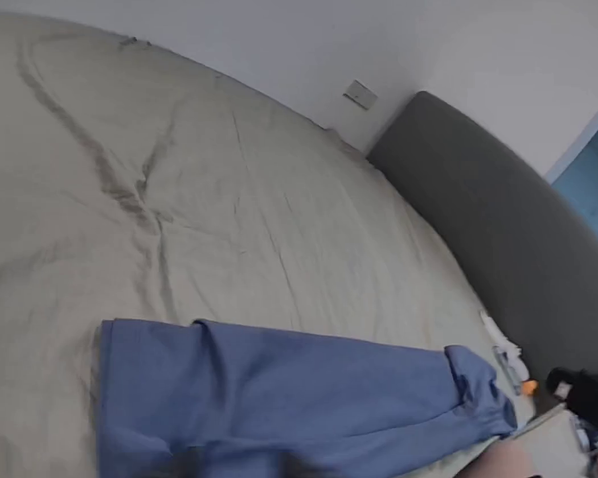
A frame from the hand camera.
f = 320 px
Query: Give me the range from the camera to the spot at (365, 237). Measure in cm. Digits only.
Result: 68
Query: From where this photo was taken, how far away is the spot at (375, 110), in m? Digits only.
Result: 1.64
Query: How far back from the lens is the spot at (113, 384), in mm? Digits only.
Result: 157
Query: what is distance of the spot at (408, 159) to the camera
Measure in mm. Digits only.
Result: 1551
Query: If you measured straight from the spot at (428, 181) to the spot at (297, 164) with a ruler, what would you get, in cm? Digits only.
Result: 90
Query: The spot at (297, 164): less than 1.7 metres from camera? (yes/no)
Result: Yes
